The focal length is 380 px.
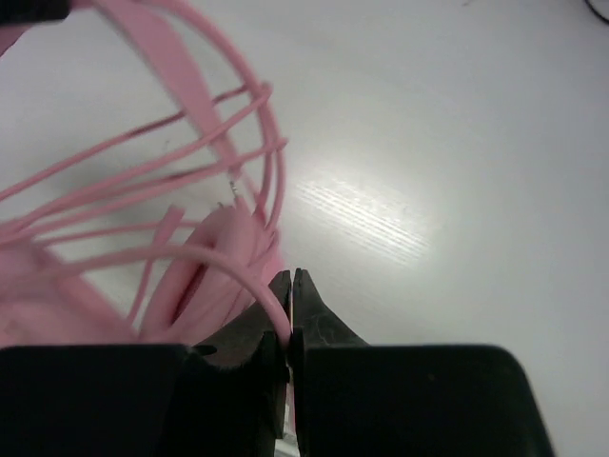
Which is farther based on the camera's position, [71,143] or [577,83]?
[577,83]

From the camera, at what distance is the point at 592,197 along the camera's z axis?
437 mm

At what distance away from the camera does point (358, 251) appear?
0.382 meters

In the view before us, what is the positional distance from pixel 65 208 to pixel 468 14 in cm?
48.6

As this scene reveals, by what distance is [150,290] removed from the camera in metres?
0.342

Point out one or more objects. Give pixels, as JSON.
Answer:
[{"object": "pink cable", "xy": [249, 278]}]

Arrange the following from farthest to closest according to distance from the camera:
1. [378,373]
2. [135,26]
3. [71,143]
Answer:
[71,143], [135,26], [378,373]

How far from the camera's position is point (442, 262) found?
15.57 inches

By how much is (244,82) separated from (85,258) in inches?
9.01

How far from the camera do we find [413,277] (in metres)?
0.388

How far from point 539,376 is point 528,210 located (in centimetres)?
18.0

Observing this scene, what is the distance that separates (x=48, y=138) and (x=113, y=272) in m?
0.141

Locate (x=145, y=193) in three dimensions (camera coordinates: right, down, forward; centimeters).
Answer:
(-15.3, -3.5, 35.4)

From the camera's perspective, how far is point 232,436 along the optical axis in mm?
53

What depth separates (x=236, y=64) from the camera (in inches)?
15.16

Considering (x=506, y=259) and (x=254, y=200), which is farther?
(x=506, y=259)

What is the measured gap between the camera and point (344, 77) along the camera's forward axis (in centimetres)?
40.4

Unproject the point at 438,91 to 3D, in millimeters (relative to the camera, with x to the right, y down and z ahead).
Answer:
(148, -157, 421)
